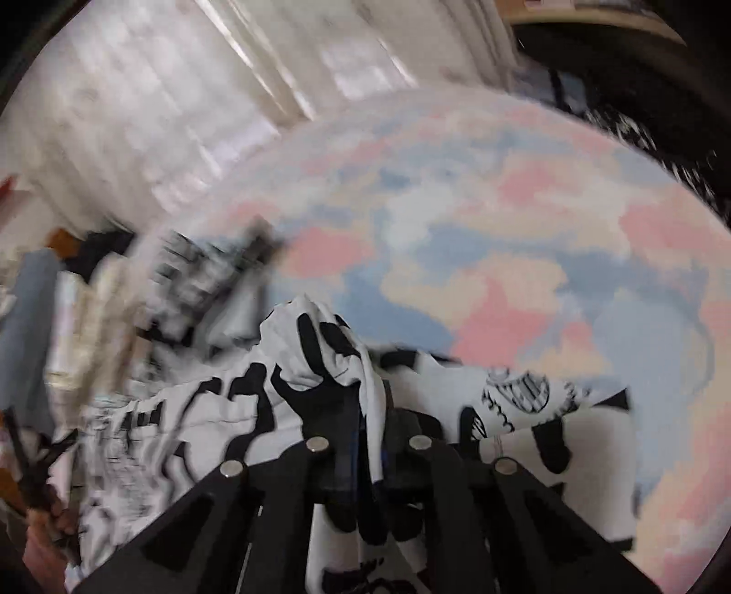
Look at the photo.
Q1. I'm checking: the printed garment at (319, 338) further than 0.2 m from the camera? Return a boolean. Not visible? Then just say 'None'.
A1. false

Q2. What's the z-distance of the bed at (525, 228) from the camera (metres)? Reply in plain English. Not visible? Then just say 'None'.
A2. 0.200 m, roughly.

